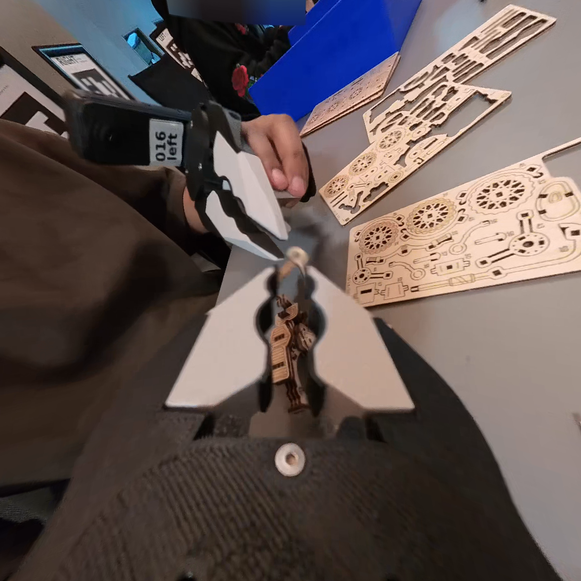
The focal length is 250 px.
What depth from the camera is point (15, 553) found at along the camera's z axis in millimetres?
237

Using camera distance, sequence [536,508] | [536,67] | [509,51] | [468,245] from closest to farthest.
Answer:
[536,508] → [468,245] → [536,67] → [509,51]

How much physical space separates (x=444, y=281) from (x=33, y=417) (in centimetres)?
35.4

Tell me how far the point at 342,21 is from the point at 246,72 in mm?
590

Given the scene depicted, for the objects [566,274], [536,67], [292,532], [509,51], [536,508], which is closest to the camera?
[292,532]

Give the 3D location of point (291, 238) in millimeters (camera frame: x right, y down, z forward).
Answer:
(1, -65, 307)

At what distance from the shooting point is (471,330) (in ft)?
0.448

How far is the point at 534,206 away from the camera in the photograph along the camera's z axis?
146 millimetres

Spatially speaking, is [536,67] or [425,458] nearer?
[425,458]

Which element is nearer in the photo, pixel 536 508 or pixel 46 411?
pixel 536 508

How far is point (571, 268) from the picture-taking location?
0.121 m

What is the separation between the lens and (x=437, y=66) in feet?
0.932

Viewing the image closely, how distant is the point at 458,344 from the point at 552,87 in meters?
0.209

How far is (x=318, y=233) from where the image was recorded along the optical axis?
27.6 cm

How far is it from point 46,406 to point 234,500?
11.40 inches

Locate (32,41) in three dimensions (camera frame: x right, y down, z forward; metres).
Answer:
(-2.902, -2.810, 2.776)

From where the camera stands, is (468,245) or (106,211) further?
(106,211)

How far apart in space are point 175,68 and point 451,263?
1.571 m

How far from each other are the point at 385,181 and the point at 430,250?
10.4 centimetres

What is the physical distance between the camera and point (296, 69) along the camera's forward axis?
435mm

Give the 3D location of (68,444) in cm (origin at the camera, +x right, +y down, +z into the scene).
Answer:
(-20.5, 14.1, 22.9)

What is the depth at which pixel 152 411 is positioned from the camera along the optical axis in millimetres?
63

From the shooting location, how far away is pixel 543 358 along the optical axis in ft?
0.371
